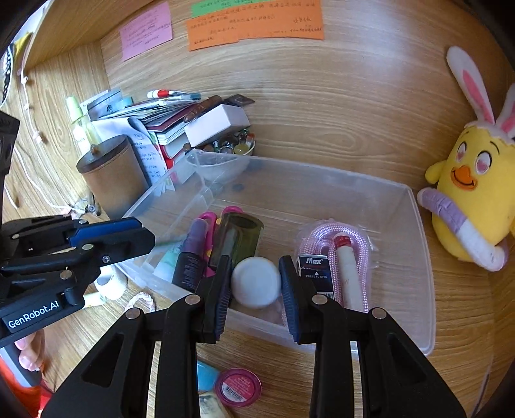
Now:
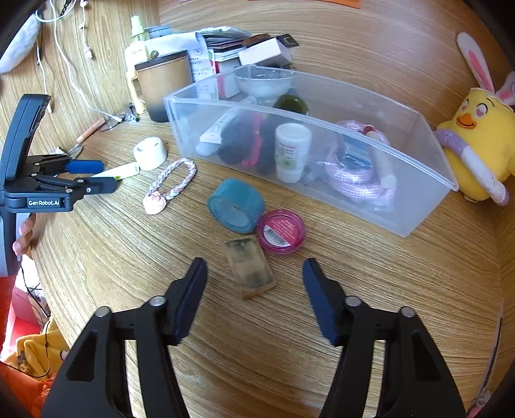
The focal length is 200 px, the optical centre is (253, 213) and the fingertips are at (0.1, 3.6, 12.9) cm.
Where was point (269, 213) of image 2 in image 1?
[226, 373]
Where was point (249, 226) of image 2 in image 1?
[209, 386]
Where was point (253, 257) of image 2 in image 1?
[215, 411]
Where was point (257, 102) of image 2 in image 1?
[212, 192]
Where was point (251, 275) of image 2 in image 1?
out of view
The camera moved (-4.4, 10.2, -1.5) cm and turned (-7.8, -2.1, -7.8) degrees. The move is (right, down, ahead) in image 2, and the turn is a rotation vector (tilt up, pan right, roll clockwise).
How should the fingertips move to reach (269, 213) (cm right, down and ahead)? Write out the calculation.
Same point in image 1: (226, 373)
Lens distortion: too large to triangulate
Estimated depth ≈ 15.0 cm
Right of the camera = (x - centre x) · depth / focal length = (269 - 253) · 15.0 / 200 = 1.2 cm
Down from the camera = (y - centre y) · depth / focal length = (213 - 213) · 15.0 / 200 = 0.0 cm
Offset = (right, down, depth) - fingertips = (1.2, 0.0, 15.0) - (0.1, 3.6, 12.9) = (1.1, -3.6, 2.1) cm
Would the fingertips close on that exact spot? no
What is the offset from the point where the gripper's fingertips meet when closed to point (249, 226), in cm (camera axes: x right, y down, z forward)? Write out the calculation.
Same point in image 1: (209, 386)
Lens distortion: too large to triangulate
Estimated depth ≈ 13.7 cm
Right of the camera = (x - centre x) · depth / focal length = (249 - 253) · 13.7 / 200 = -0.3 cm
Down from the camera = (y - centre y) · depth / focal length = (226 - 213) · 13.7 / 200 = 0.9 cm
Offset = (right, down, depth) - fingertips = (-0.3, 0.9, 13.7) - (0.1, 3.6, 12.9) = (-0.4, -2.7, 0.8) cm
Would the fingertips close on that exact spot? no
